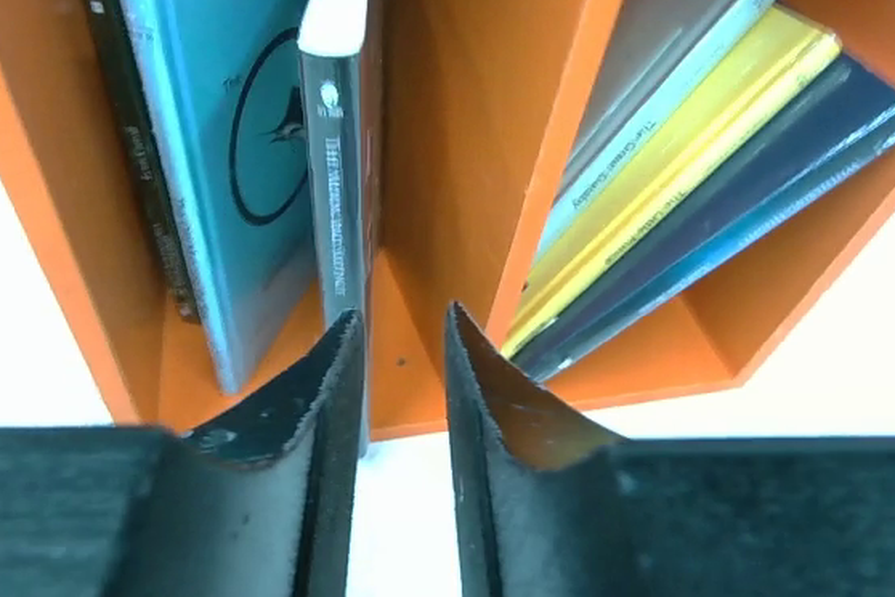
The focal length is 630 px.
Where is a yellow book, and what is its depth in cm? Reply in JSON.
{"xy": [786, 50], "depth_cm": 26.0}
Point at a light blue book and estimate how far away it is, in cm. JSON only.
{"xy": [212, 5], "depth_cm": 21.1}
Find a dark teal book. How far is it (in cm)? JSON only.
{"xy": [846, 117], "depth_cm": 24.8}
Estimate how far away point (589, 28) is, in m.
0.163
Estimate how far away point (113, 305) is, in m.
0.249
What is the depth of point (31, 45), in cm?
17.8
